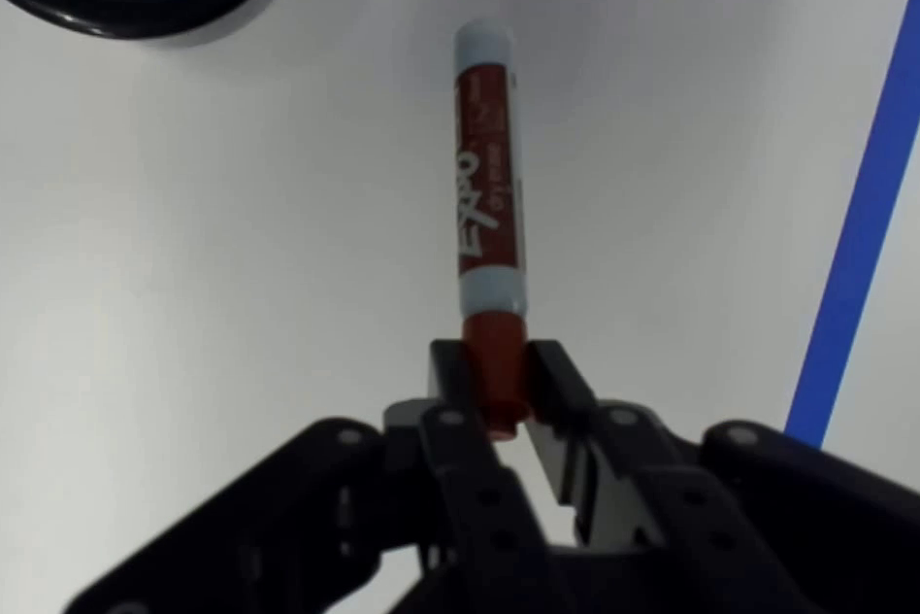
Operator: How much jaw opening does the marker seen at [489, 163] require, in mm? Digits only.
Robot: 16
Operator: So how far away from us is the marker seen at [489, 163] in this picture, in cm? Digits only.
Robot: 18.4
